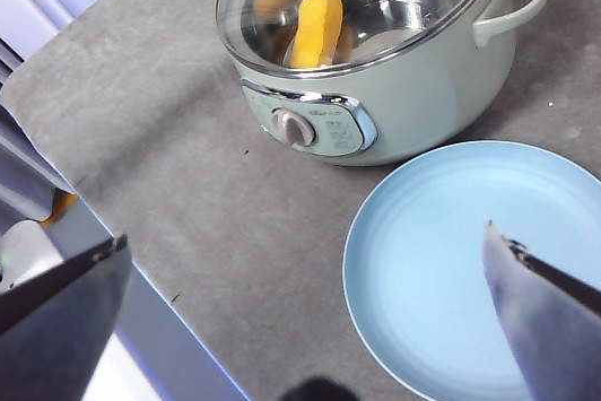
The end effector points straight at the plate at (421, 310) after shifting 0.08m to the right and 0.17m down.
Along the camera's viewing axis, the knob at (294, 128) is 0.40m out.
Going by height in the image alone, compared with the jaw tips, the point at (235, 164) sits higher.
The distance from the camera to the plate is 0.37m.
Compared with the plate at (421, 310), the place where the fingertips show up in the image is higher.
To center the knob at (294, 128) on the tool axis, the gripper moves 0.01m to the left and 0.06m down.
